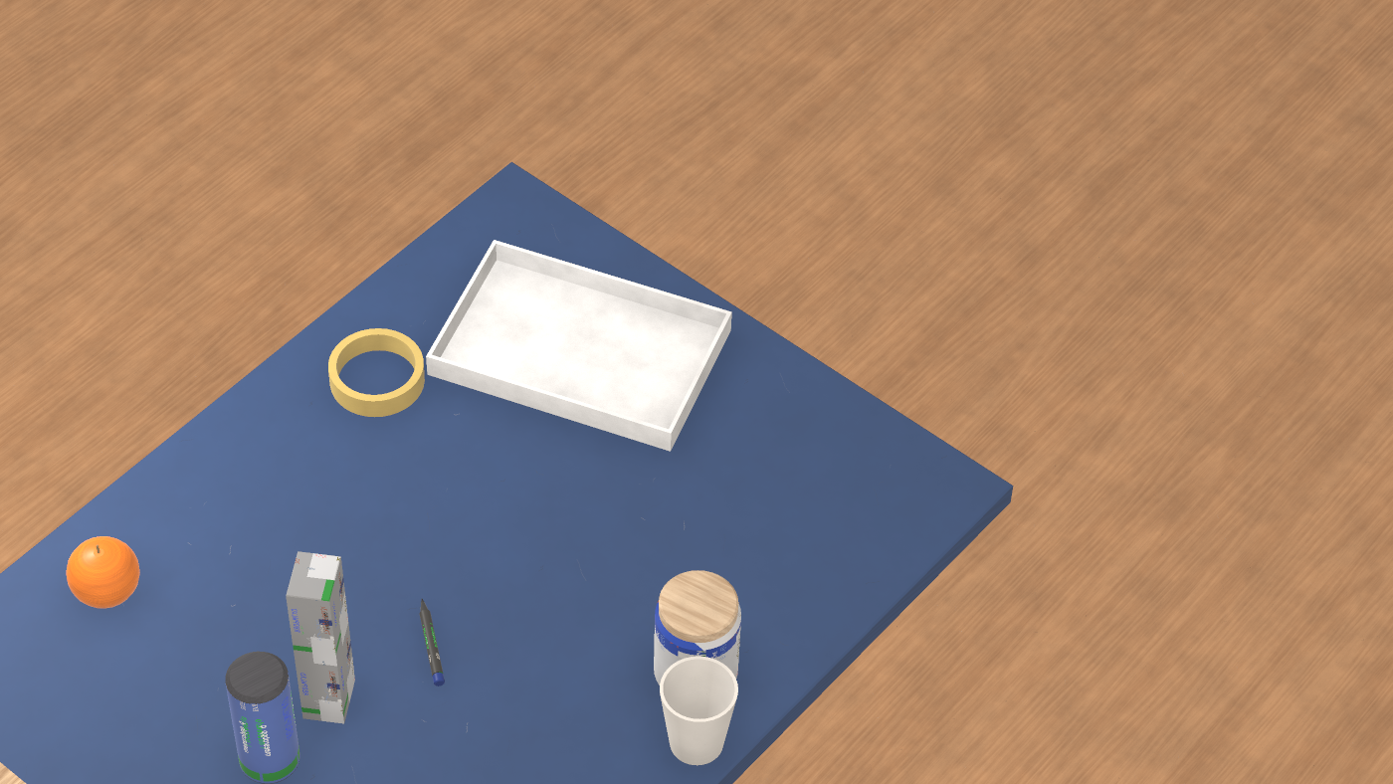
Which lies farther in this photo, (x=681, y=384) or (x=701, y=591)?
(x=681, y=384)

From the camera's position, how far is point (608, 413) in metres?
2.870

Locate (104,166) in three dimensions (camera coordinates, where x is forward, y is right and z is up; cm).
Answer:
(410.9, -80.6, 30.7)

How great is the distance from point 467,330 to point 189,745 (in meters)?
0.531

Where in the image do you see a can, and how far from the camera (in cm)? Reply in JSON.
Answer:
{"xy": [263, 716], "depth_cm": 254.7}

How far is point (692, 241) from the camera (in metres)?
4.047

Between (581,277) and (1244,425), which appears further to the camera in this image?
(1244,425)

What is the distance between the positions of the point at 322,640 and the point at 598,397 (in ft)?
1.496

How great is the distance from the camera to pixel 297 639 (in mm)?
2579

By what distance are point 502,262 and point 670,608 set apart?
1.756 ft

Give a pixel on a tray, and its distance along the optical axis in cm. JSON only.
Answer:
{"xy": [580, 344], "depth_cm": 295.6}

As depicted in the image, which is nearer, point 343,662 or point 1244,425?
point 343,662

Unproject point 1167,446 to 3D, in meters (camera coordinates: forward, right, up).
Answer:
(3.842, 0.600, -0.069)

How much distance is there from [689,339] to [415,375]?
0.895ft

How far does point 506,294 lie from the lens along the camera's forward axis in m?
2.995

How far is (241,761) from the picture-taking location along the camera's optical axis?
2620 mm

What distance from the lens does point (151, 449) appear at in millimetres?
3801

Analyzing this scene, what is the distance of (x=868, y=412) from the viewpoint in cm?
291.4

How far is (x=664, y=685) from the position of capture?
8.563 ft
